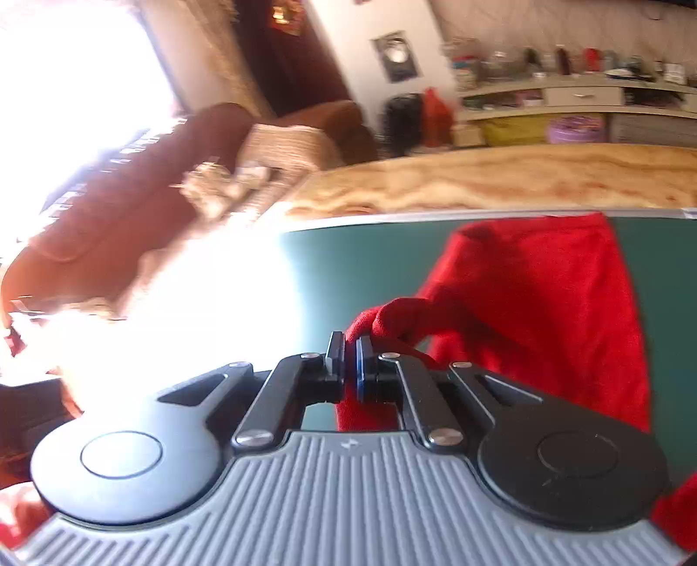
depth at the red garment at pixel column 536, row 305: 25.6 centimetres
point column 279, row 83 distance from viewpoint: 259.7 centimetres
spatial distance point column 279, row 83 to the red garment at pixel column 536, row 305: 302.4 centimetres
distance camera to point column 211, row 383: 7.5 centimetres
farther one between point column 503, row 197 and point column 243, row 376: Point column 503, row 197
